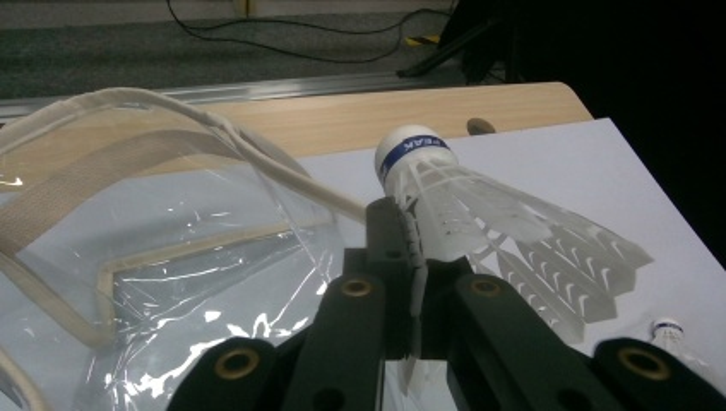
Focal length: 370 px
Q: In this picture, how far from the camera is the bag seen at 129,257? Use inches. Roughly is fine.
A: 12 in
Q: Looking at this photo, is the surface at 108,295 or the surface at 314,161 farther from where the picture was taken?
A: the surface at 314,161
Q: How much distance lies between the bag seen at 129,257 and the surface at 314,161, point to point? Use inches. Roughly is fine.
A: 8 in
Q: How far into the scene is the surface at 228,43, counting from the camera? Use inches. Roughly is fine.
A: 53 in
